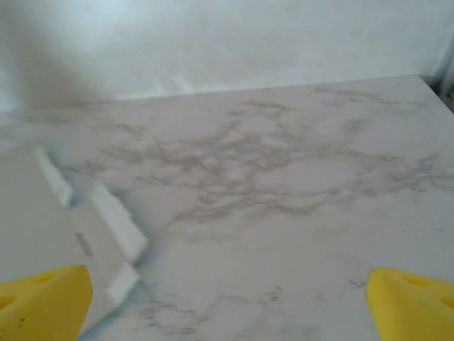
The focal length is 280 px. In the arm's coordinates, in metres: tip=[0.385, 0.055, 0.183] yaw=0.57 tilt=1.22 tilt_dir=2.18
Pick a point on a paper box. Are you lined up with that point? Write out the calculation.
Paper box: at (36, 221)
Going straight down, the gripper lands: below the picture
Offset right in the picture ≈ -0.257 m
Offset up in the picture ≈ 0.155 m
Picture right, in the arm's axes = (cos(yaw), sin(yaw)) = (cos(0.57), sin(0.57)) = (0.842, 0.540)
Picture up, in the arm's axes = (-sin(yaw), cos(yaw)) = (-0.540, 0.842)
Move = offset right × picture right + offset up × picture up = -0.257 × (0.842, 0.540) + 0.155 × (-0.540, 0.842) = (-0.300, -0.008) m
Target = tip + move = (0.385, 0.055) + (-0.300, -0.008) = (0.085, 0.047) m
Distance to move = √((-0.300)² + (-0.008)²) = 0.300 m
Lined up (within 0.02 m)? 0.300 ≥ 0.02, so no
